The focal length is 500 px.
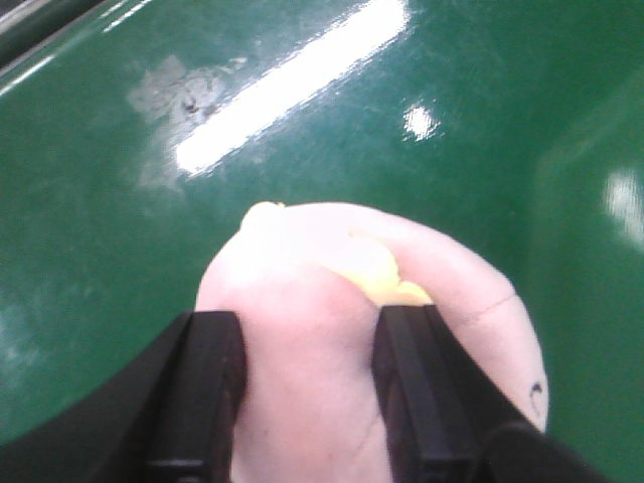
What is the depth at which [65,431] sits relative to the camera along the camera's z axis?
0.068 meters

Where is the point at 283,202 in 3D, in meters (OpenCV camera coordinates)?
(-0.009, -0.007, 0.174)

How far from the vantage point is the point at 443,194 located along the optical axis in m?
0.167

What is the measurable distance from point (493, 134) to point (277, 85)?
0.078 metres

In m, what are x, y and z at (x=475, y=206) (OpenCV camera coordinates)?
(0.055, -0.005, 0.165)

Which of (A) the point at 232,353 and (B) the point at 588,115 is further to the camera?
(B) the point at 588,115

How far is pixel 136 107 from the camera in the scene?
0.627ft

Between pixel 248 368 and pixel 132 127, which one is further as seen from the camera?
pixel 132 127

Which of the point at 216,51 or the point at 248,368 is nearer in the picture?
the point at 248,368

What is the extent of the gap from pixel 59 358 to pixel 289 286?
113 mm

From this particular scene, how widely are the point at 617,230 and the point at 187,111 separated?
0.153m

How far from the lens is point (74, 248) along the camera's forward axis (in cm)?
18.5

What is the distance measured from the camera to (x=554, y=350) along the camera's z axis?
0.507 feet

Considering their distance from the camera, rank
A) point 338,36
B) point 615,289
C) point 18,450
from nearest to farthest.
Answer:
point 18,450 → point 615,289 → point 338,36

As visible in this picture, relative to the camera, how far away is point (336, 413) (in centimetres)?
11.0

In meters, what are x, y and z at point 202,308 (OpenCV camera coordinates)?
(-0.027, 0.022, 0.127)

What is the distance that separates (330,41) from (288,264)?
0.341 ft

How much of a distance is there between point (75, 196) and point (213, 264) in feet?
0.277

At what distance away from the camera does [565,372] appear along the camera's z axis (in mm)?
153

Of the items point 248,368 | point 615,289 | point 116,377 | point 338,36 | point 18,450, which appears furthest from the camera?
point 338,36

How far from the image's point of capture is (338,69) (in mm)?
181

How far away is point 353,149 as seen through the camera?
0.174m
